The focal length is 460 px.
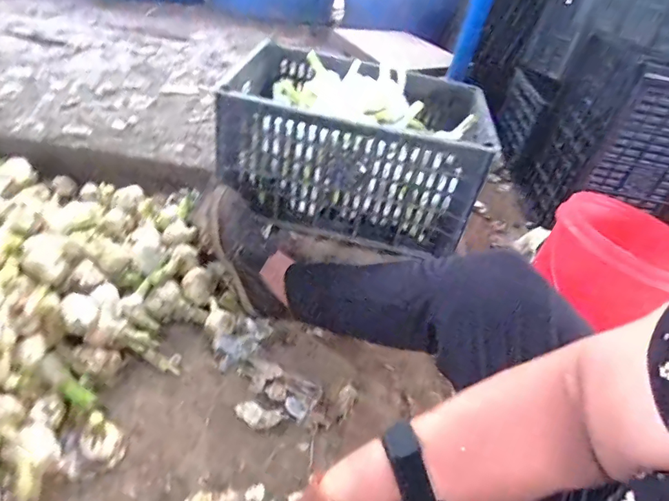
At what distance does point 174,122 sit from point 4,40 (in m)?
0.678

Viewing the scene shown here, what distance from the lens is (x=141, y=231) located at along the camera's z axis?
0.797 m

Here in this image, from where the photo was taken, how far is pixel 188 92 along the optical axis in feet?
3.845

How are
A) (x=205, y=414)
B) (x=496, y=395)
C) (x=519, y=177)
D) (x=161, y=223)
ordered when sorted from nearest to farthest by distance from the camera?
(x=496, y=395) < (x=205, y=414) < (x=161, y=223) < (x=519, y=177)

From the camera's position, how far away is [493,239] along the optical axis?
1.114 m

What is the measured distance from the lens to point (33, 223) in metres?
0.717

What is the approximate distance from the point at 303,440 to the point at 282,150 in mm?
430

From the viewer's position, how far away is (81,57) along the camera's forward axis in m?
1.268

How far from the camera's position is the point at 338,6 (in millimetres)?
2005

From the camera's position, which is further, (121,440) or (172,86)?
(172,86)

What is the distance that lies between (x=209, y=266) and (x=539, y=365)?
24.10 inches

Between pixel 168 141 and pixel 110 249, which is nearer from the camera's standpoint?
pixel 110 249

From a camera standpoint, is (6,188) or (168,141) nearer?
(6,188)

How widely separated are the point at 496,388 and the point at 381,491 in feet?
0.339

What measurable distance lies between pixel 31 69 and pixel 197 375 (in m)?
1.008

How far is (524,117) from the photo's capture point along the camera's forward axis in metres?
1.230

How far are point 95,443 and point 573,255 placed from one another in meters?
0.750

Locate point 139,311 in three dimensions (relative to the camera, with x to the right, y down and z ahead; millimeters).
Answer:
(-298, 93, 699)

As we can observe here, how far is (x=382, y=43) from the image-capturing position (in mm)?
1574

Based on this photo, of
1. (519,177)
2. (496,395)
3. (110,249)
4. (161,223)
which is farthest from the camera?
(519,177)

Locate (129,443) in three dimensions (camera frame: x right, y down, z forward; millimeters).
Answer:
(-266, 251, 595)

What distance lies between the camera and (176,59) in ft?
4.529

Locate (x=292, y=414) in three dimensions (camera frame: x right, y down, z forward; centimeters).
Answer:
(-6.0, 23.3, 65.3)
